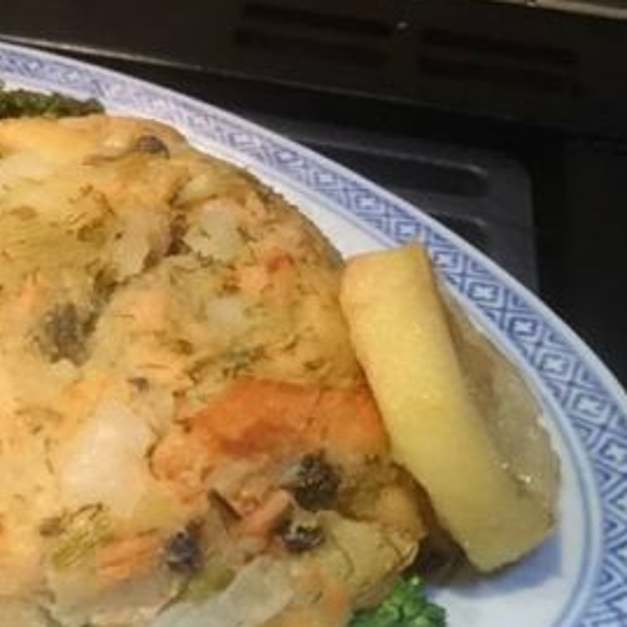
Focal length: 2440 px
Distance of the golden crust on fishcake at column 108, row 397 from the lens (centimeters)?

Roughly 45cm.

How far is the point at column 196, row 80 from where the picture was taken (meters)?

Roughly 0.61m.

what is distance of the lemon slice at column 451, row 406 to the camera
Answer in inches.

Roughly 17in.

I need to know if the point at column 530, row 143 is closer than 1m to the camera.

Yes.

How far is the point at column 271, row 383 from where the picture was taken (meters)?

Roughly 0.45m.

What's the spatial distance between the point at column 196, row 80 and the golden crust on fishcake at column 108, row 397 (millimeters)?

Roughly 174mm.

